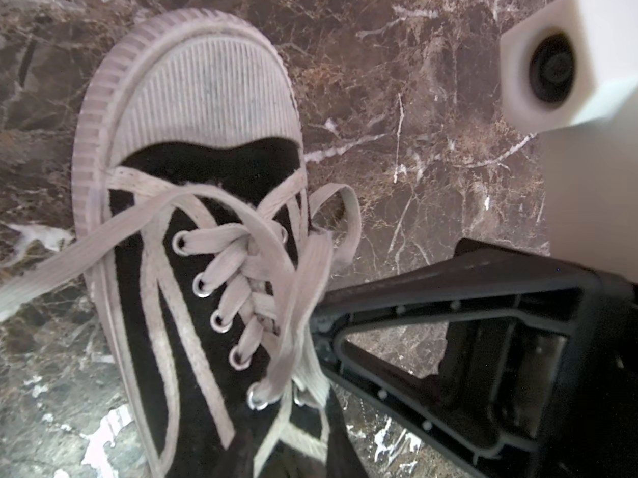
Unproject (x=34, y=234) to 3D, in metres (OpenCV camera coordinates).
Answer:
(-0.111, -0.001, 0.123)

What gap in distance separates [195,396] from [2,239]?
0.299 ft

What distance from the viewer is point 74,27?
4.94 inches

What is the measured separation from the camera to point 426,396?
0.381 ft

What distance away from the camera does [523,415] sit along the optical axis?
0.10 meters

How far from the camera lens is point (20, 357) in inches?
4.86

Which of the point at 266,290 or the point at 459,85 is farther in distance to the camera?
the point at 459,85

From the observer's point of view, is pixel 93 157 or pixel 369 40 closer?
pixel 93 157

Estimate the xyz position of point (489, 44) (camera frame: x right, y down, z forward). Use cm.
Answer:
(13.8, -14.9, 30.2)

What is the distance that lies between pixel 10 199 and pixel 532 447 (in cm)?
18.8

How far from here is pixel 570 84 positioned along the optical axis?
0.348ft

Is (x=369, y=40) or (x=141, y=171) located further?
(x=369, y=40)

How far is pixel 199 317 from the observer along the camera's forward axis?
0.12 meters

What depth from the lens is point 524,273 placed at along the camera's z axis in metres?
0.10

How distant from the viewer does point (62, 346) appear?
132 mm

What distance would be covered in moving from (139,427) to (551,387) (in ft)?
0.45

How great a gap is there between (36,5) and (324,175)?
0.477ft

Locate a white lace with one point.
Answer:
[312,264]
